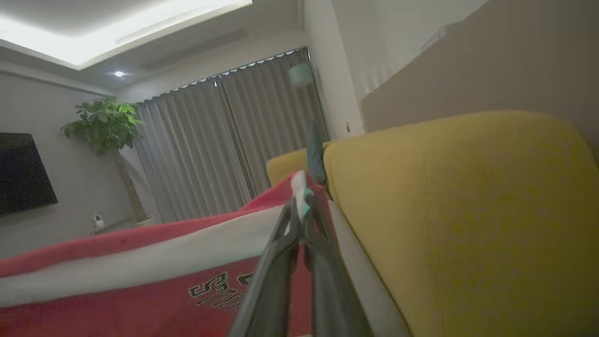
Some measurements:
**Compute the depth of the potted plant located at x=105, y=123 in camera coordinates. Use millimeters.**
2657 mm from the camera.

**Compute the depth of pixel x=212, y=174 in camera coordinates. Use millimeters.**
3609 mm from the camera.

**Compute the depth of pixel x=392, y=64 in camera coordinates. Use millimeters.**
1496 mm from the camera.

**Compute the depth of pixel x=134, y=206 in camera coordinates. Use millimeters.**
2981 mm from the camera.

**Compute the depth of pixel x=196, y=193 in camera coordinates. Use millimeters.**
3660 mm from the camera.

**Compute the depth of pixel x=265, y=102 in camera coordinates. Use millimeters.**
3461 mm from the camera.

